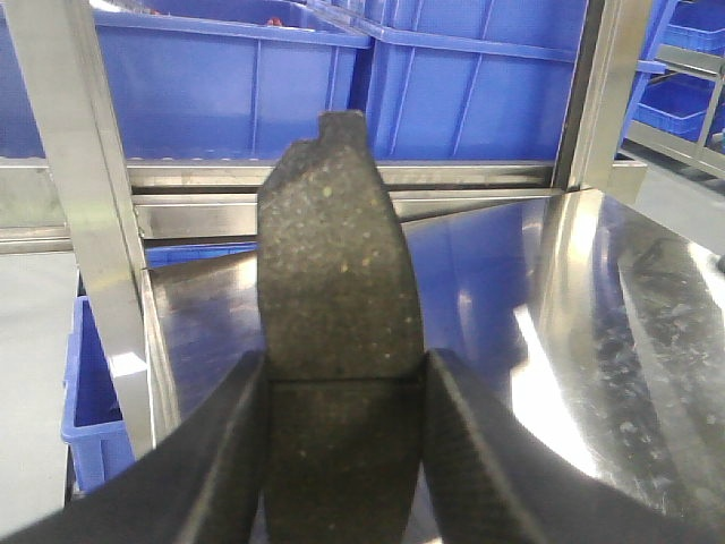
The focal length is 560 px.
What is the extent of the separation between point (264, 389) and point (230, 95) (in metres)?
0.627

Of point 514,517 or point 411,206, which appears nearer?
point 514,517

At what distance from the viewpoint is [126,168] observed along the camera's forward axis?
55.7 centimetres

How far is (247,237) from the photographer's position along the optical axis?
65.5cm

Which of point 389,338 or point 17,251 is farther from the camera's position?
point 17,251

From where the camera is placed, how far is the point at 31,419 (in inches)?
55.21

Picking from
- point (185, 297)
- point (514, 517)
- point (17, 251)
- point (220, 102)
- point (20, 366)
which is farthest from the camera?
point (20, 366)

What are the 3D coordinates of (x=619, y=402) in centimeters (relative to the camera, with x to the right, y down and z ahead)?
(20.8, 12.0, 43.4)

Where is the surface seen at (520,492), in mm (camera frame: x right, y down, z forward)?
(21, 30, 70)

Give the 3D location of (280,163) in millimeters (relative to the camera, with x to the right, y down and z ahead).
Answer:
(-16, -19, 129)

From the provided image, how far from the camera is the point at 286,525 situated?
0.409ft

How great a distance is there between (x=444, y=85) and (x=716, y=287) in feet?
1.284

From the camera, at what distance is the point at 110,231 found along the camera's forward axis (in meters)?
0.562

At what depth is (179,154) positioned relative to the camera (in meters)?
0.704

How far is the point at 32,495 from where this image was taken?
1.216m

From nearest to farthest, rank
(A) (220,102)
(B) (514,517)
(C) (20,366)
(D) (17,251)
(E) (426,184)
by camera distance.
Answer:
(B) (514,517)
(D) (17,251)
(A) (220,102)
(E) (426,184)
(C) (20,366)

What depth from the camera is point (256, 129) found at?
720mm

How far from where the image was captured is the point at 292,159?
0.126 metres

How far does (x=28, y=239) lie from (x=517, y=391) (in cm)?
51.1

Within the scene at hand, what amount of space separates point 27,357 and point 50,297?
0.969 ft

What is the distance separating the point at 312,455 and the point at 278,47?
0.629 m

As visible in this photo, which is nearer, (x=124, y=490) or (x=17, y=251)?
(x=124, y=490)

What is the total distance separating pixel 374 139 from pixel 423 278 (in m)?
0.241
